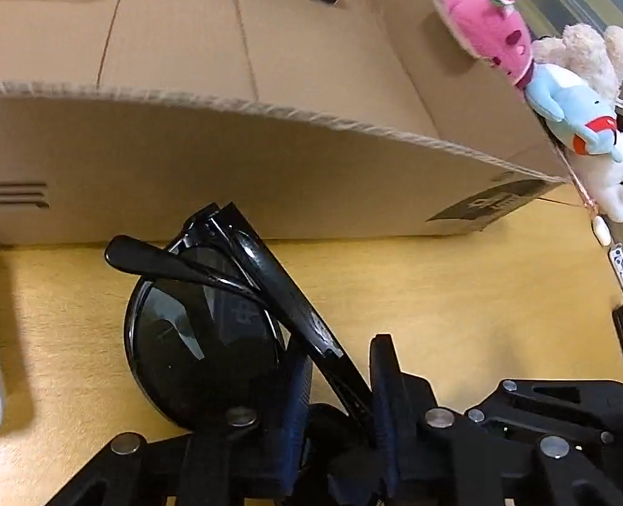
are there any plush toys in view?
yes, at the top right

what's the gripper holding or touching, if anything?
it has a pair of black sunglasses between its fingers.

How far is the folded black plastic sunglasses at (215, 328) to the spot at pixel (54, 278) (cm)? A rough figure will do. Leave out the unit.
7

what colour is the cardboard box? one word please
brown

